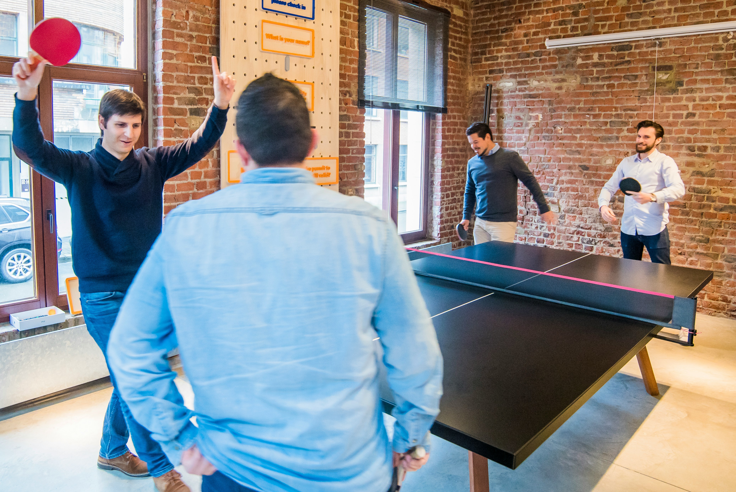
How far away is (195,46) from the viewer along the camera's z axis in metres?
3.66

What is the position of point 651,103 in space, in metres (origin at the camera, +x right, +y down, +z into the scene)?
(2.55, -1.28, 5.07)

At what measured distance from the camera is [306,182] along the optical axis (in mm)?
1069

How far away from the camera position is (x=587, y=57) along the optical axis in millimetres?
5375

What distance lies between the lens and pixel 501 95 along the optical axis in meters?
6.00

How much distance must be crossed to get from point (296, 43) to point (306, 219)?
11.8ft

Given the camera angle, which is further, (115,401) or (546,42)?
(546,42)

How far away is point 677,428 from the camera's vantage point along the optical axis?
3066 millimetres

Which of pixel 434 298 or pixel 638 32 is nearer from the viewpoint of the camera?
pixel 434 298

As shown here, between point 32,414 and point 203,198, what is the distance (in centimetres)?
272

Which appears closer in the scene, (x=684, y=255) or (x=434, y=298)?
(x=434, y=298)

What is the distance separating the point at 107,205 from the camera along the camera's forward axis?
7.36ft

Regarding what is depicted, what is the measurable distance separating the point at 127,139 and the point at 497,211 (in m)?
3.24

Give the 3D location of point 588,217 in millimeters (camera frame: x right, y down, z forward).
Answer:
(2175, -284, 5574)

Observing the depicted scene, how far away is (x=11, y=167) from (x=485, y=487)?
3023 millimetres

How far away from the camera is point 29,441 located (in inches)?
111

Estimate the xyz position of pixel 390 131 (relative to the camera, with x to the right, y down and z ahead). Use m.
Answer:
(0.22, -1.14, 5.61)

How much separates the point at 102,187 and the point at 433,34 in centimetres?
433

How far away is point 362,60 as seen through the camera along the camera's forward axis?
4.98 m

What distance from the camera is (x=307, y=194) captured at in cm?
104

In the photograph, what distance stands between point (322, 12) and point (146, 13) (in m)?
1.40

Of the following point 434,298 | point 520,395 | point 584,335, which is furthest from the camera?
point 434,298

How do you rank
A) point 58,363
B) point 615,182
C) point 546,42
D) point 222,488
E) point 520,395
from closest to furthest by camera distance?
point 222,488 < point 520,395 < point 58,363 < point 615,182 < point 546,42
